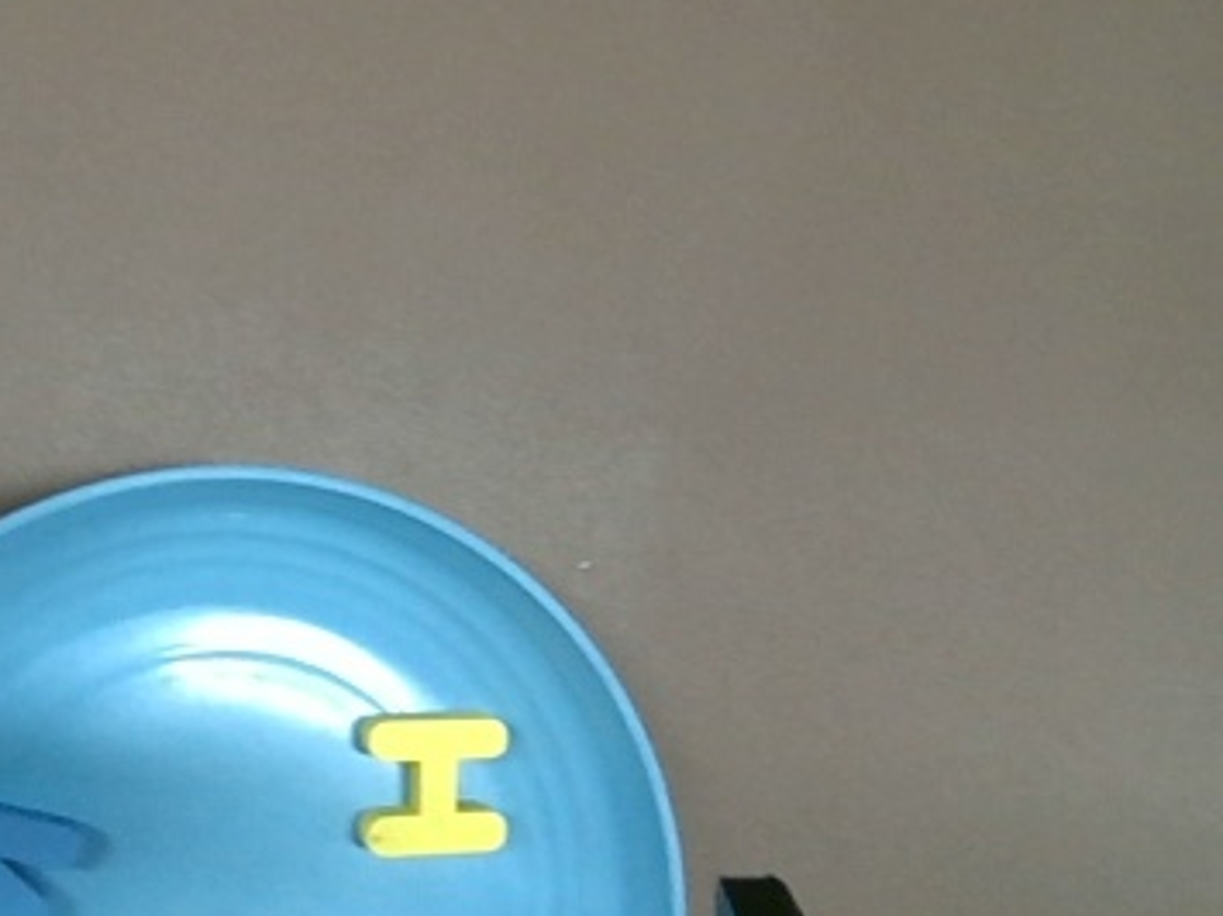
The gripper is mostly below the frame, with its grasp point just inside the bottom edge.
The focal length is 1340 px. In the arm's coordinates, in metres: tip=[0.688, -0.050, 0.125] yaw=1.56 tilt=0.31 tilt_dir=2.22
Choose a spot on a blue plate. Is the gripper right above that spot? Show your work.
Blue plate: at (98, 728)
Where the gripper would land: (214, 739)
Error right in the image: about -0.024 m
Error up in the image: about 0.004 m
Image right, in the arm's axes = (cos(yaw), sin(yaw)) = (cos(1.56), sin(1.56)) = (0.011, 1.000)
Image up, in the arm's axes = (-sin(yaw), cos(yaw)) = (-1.000, 0.011)
Move = error right * image right + error up * image up = -0.024 * (0.011, 1.000) + 0.004 * (-1.000, 0.011) = (-0.004, -0.024) m
Target = tip + move = (0.688, -0.050) + (-0.004, -0.024) = (0.684, -0.074) m
Length of the move = sqrt((-0.004)^2 + (-0.024)^2) = 0.024 m
Lined up (within 0.02 m)? 0.024 >= 0.02, so no
